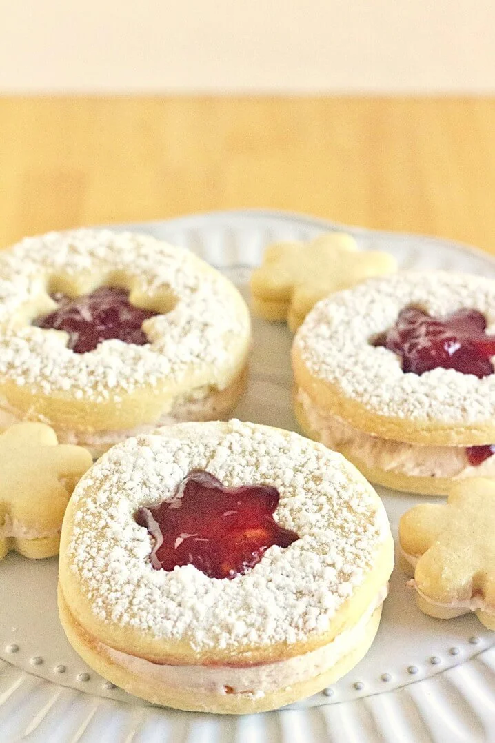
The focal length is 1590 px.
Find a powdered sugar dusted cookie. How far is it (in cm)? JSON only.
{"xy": [222, 566], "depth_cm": 29.2}
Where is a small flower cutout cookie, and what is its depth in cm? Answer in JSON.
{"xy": [311, 274], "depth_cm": 39.1}
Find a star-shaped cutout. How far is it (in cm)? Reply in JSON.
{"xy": [214, 527], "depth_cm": 29.8}
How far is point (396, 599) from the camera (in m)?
0.313
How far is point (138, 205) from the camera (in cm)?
48.2
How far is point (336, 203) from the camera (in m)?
0.484
